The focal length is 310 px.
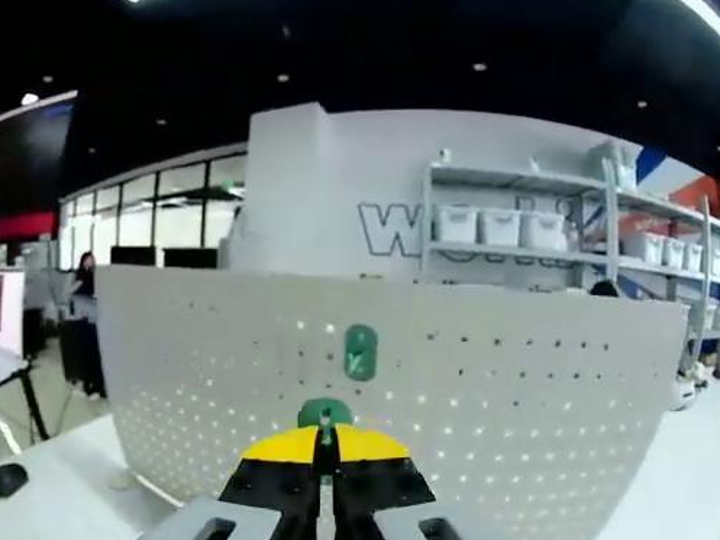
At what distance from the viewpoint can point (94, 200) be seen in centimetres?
421.3

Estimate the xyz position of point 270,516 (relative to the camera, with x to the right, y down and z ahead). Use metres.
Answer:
(-0.017, 0.052, 0.047)

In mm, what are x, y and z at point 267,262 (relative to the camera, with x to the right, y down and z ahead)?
(-835, -69, 2693)

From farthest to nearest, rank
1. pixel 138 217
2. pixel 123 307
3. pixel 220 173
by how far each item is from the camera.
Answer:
pixel 138 217, pixel 220 173, pixel 123 307

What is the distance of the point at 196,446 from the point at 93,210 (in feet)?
21.181

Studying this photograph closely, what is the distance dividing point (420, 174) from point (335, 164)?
31.64 inches

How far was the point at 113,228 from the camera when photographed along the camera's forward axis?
4078 millimetres

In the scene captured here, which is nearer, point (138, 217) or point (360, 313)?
point (360, 313)

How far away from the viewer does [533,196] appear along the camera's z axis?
7.730 feet

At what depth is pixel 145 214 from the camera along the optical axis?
393.4 cm

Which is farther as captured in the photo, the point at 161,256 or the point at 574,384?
the point at 161,256

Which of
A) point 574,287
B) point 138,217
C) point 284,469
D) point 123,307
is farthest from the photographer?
point 138,217

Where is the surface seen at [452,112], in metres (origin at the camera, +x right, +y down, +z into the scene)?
(0.897, -1.471, 2.517)

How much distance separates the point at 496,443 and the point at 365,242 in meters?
2.582

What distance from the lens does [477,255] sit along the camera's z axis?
255.4 centimetres

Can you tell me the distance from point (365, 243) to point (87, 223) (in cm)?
554.9

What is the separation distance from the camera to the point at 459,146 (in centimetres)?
252.7

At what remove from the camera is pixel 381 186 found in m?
2.708

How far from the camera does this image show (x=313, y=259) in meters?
2.673

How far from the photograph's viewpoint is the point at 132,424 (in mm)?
315

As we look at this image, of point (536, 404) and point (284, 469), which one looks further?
point (536, 404)

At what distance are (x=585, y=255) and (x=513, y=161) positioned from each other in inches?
41.91

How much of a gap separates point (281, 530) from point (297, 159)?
2.862 metres
